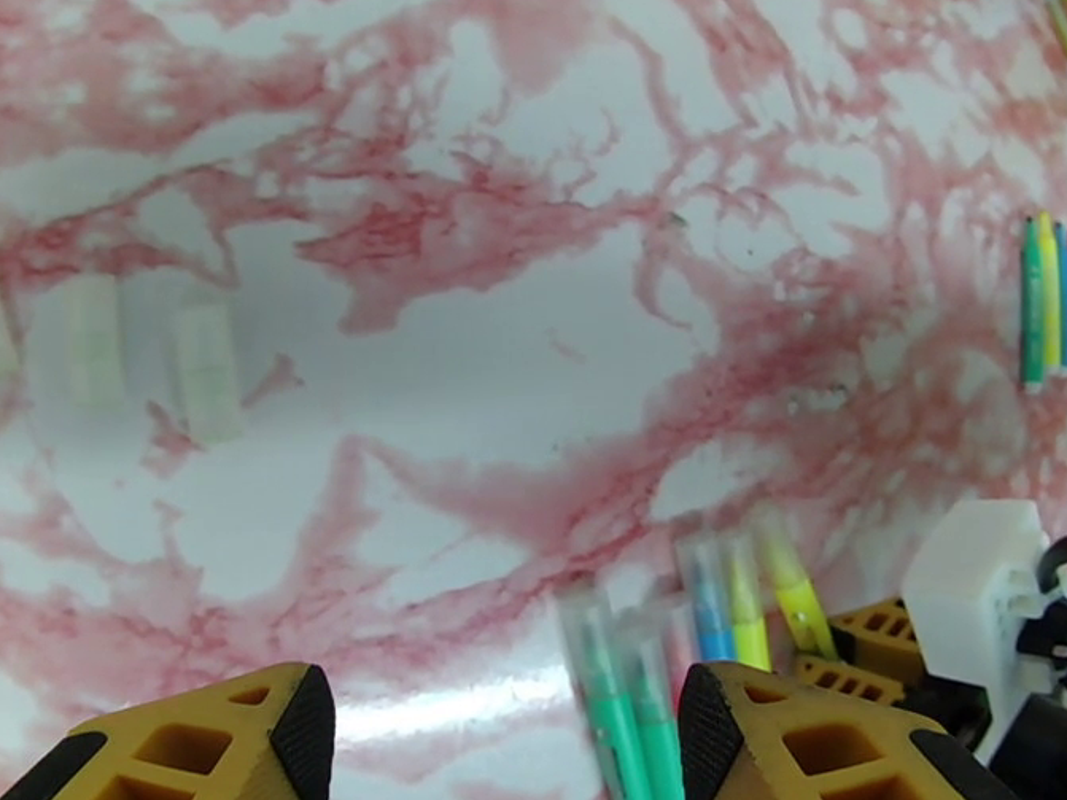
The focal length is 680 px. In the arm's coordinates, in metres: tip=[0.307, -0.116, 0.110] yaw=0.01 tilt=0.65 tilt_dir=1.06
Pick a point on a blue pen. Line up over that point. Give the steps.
Blue pen: at (700, 563)
Going straight down, the gripper lands at: (382, 558)
Error right in the picture ≈ 0.107 m
Error up in the picture ≈ -0.010 m
Picture right, in the arm's axes = (cos(yaw), sin(yaw)) = (cos(0.01), sin(0.01)) = (1.000, 0.010)
Picture up, in the arm's axes = (-sin(yaw), cos(yaw)) = (-0.010, 1.000)
Move = error right × picture right + error up × picture up = 0.107 × (1.000, 0.010) + (-0.010) × (-0.010, 1.000) = (0.107, -0.009) m
New position = tip + move = (0.307, -0.116) + (0.107, -0.009) = (0.414, -0.125) m
Distance to move = √(0.107² + (-0.009)²) = 0.107 m
Lined up before moving (within 0.02 m)? 0.107 ≥ 0.02, so no
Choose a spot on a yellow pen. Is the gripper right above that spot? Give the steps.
Yellow pen: at (797, 597)
Going straight down, the gripper lands at: (382, 558)
Error right in the picture ≈ 0.159 m
Error up in the picture ≈ -0.033 m
Picture right, in the arm's axes = (cos(yaw), sin(yaw)) = (cos(0.01), sin(0.01)) = (1.000, 0.010)
Picture up, in the arm's axes = (-sin(yaw), cos(yaw)) = (-0.010, 1.000)
Move = error right × picture right + error up × picture up = 0.159 × (1.000, 0.010) + (-0.033) × (-0.010, 1.000) = (0.159, -0.031) m
New position = tip + move = (0.307, -0.116) + (0.159, -0.031) = (0.466, -0.147) m
Distance to move = √(0.159² + (-0.031)²) = 0.162 m
Lined up (within 0.02 m)? 0.162 ≥ 0.02, so no
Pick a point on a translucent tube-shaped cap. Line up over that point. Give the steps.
Translucent tube-shaped cap: at (585, 608)
Going straight down, the gripper lands at: (382, 558)
Error right in the picture ≈ 0.067 m
Error up in the picture ≈ -0.023 m
Picture right, in the arm's axes = (cos(yaw), sin(yaw)) = (cos(0.01), sin(0.01)) = (1.000, 0.010)
Picture up, in the arm's axes = (-sin(yaw), cos(yaw)) = (-0.010, 1.000)
Move = error right × picture right + error up × picture up = 0.067 × (1.000, 0.010) + (-0.023) × (-0.010, 1.000) = (0.067, -0.022) m
New position = tip + move = (0.307, -0.116) + (0.067, -0.022) = (0.374, -0.138) m
Distance to move = √(0.067² + (-0.022)²) = 0.071 m
Lined up before moving (within 0.02 m)? 0.071 ≥ 0.02, so no
